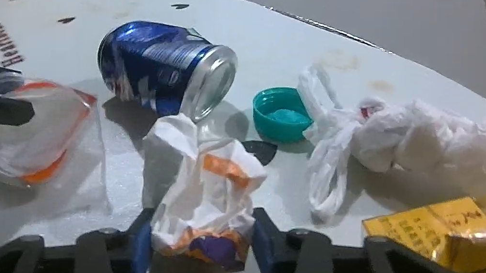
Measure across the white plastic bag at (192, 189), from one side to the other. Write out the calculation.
Real size ≈ 4.6 cm
Edge pixels: (143, 178), (252, 203)
Size in pixels = sqrt((252 - 143)^2 + (203 - 178)^2) = 112 px
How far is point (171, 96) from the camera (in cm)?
22.3
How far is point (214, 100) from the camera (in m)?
0.247
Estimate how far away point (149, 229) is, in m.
0.118
